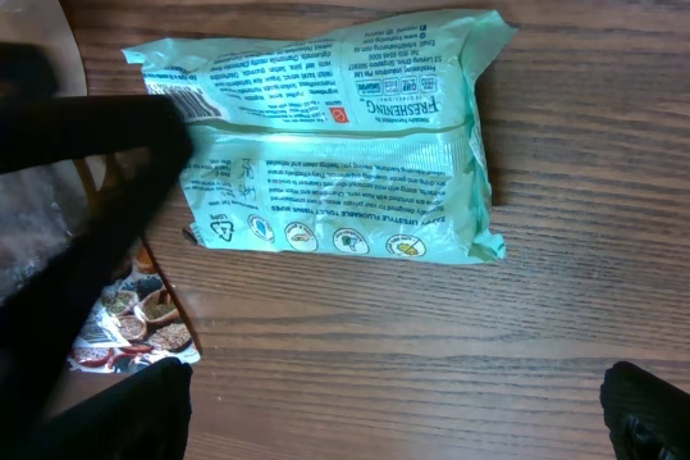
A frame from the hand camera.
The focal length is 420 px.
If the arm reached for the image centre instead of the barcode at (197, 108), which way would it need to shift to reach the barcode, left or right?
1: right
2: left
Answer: 2
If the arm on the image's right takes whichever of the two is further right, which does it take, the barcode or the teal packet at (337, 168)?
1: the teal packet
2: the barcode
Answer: 1
